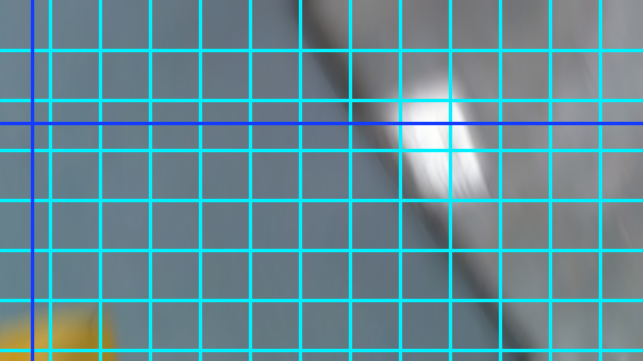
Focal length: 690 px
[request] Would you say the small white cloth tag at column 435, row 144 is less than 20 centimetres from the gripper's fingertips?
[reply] yes
